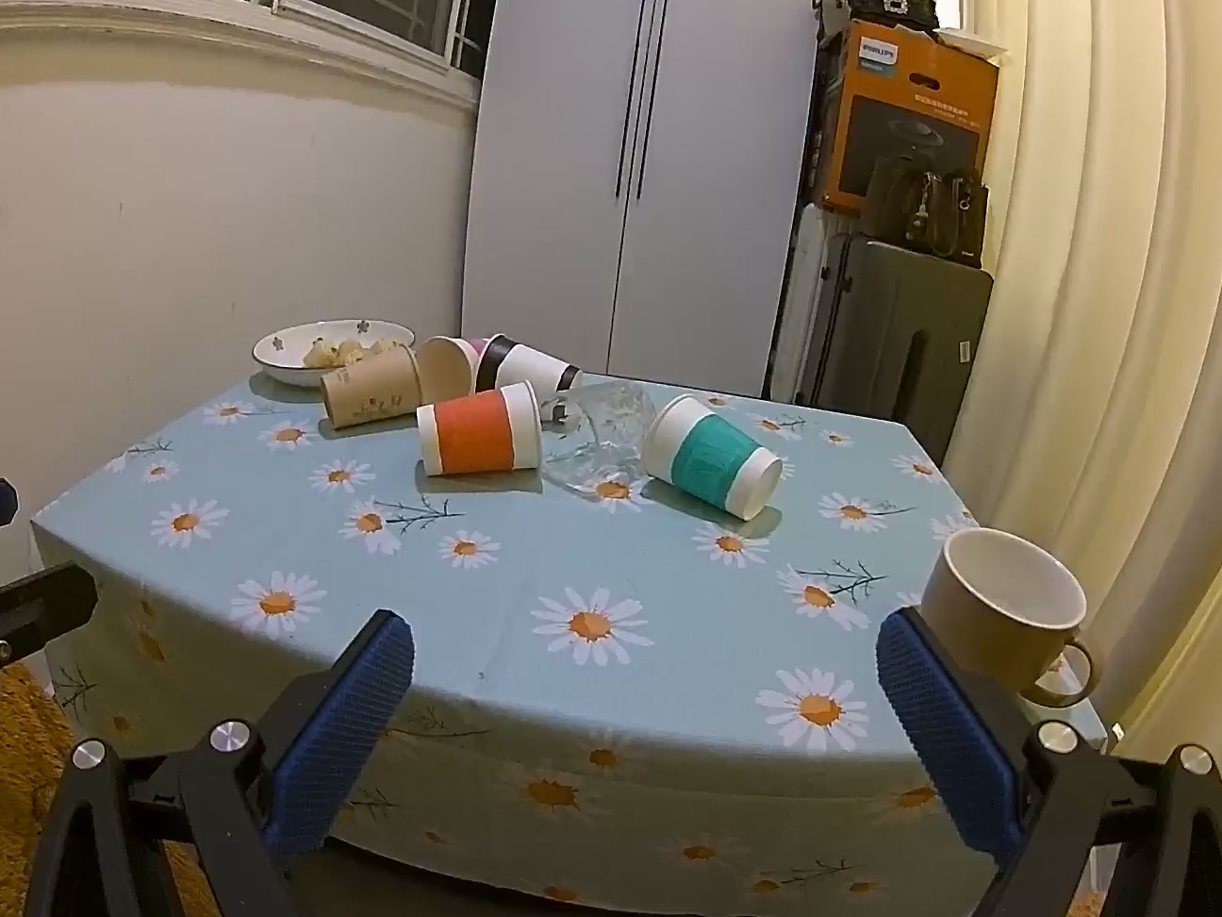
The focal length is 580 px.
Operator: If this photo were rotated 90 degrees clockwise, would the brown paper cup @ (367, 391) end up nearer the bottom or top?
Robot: Top
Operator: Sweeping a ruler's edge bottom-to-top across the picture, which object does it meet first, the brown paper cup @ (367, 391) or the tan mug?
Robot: The tan mug
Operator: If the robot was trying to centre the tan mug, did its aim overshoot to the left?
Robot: Yes
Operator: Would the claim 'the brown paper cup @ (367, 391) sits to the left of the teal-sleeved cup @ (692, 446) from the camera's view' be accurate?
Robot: Yes
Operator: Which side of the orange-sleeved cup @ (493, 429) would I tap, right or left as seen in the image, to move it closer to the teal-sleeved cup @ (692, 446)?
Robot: Left
